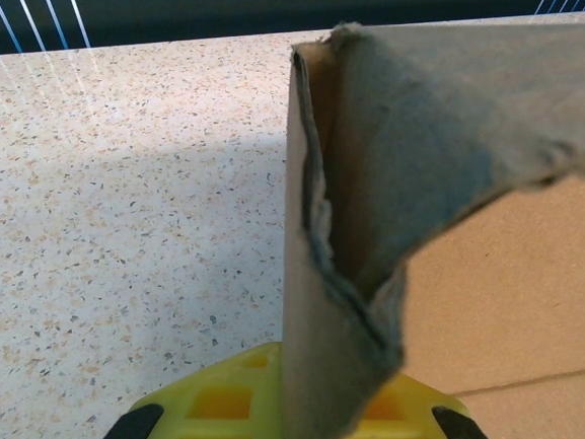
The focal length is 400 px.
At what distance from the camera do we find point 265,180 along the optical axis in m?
0.258

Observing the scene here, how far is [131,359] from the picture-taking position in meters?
0.184

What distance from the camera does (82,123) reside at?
277 millimetres

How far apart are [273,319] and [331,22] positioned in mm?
330

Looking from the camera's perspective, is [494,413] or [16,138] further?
[16,138]

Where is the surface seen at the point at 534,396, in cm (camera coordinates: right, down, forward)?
(11.5, 8.4, 18.5)

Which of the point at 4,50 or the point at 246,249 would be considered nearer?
the point at 246,249

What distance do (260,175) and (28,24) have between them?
246mm

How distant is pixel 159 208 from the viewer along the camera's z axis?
0.238 m

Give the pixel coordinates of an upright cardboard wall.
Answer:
(332, 310)

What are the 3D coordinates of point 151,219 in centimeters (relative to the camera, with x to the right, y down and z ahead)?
(-8.3, 0.0, 23.3)

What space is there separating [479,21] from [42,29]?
434 millimetres

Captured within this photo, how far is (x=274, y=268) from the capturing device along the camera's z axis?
0.220 meters

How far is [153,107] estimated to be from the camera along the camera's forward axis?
0.961ft

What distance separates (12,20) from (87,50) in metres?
0.059

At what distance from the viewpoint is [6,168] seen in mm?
246

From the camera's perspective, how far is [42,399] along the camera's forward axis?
0.559ft

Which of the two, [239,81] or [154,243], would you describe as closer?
[154,243]
